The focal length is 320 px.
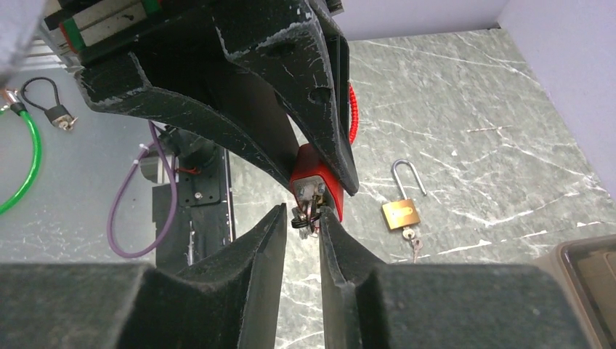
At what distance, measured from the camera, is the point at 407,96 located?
26.61 inches

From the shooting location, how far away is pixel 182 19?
74mm

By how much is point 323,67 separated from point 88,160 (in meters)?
0.628

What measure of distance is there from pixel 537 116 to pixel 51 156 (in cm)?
97.0

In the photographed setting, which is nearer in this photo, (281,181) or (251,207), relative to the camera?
(281,181)

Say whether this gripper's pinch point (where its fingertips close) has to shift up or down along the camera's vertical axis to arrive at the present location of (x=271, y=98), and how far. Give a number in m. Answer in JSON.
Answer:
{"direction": "up", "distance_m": 0.055}

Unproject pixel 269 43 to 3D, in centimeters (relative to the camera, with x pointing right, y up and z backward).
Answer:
(-1.0, 3.0, -7.4)

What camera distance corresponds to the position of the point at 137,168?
0.566 m

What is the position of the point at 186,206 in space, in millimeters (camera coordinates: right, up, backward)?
(-218, -58, -538)

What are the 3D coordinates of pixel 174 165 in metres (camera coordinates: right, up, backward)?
(-0.247, 0.014, -0.558)

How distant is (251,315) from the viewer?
0.233ft

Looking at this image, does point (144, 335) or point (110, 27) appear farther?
point (110, 27)

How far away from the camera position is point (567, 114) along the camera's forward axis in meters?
0.660

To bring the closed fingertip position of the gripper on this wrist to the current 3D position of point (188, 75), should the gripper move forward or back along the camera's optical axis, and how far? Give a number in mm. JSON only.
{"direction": "back", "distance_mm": 55}

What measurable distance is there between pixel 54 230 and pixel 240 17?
61.4 centimetres

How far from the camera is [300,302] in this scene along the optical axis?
0.489 meters

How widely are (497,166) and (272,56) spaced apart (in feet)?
2.138

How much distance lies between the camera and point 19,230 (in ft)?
1.665

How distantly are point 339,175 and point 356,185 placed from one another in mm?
17

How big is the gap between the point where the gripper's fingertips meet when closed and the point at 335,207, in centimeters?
1.6

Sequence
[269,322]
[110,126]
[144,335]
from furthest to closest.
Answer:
1. [110,126]
2. [269,322]
3. [144,335]

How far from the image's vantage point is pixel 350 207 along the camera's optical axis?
560mm

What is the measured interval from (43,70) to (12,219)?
0.322 m

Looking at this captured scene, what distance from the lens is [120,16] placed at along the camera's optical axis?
0.250 ft

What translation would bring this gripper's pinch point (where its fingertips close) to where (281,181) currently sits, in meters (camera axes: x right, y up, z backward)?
(-0.010, 0.015, -0.004)

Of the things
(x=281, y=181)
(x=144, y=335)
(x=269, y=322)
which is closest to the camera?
(x=144, y=335)

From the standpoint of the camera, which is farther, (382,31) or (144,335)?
(382,31)
